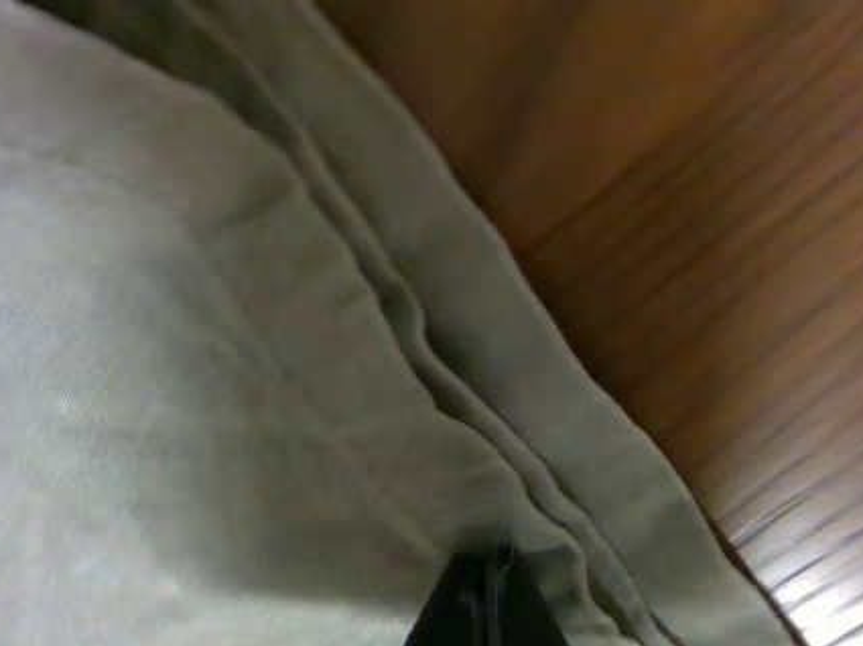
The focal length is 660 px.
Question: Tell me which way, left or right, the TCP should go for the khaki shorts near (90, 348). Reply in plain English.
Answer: I'd say left.

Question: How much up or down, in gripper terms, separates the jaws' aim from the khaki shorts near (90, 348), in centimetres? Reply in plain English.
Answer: Moving 3cm up aligns it.

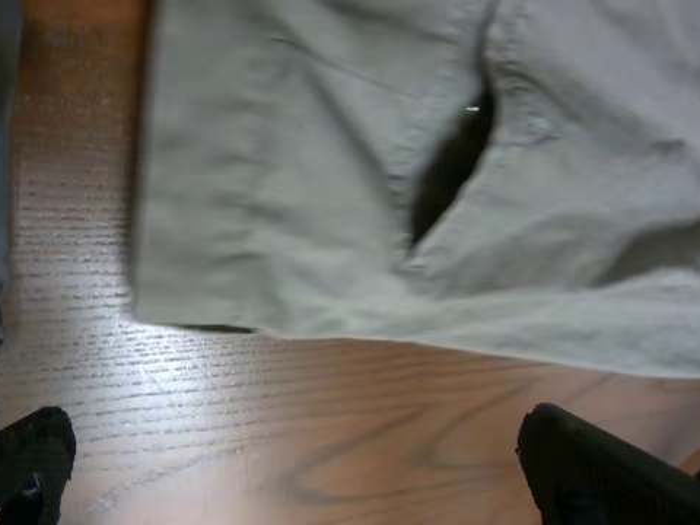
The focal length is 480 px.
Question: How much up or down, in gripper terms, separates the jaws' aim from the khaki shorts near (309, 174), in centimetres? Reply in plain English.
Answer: Moving 2cm up aligns it.

